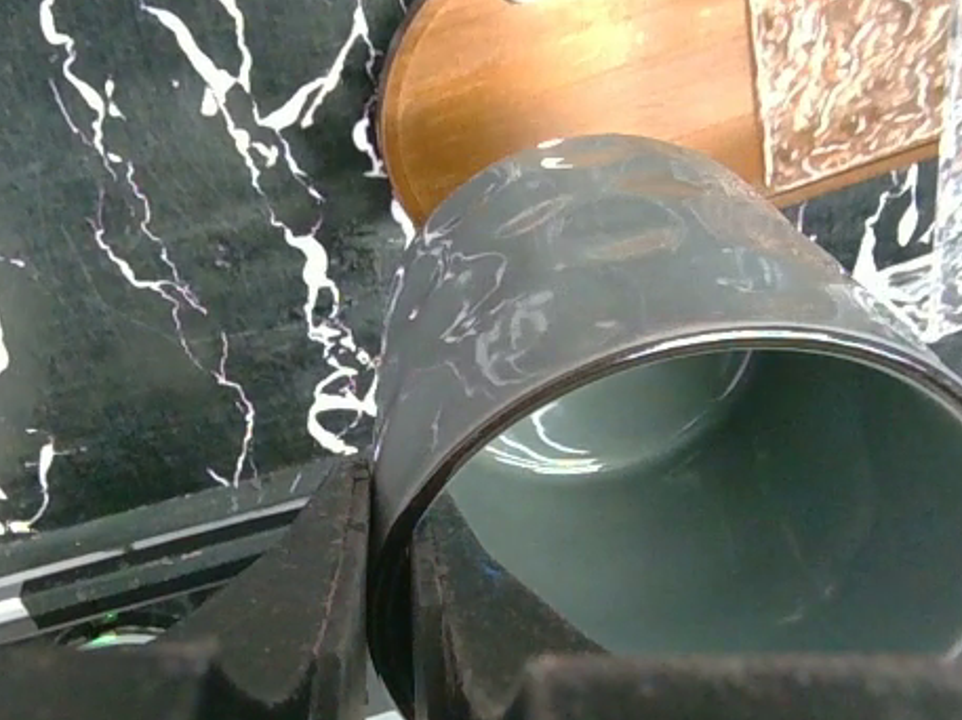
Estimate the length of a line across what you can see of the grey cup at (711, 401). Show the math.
Real size ≈ 7.4 cm
Opposite edges: (377, 430), (958, 380)
Apparent size = √((958 - 377)² + (430 - 380)²) = 583 px
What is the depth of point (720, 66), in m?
0.249
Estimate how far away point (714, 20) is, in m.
0.242
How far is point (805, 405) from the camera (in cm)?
16.6
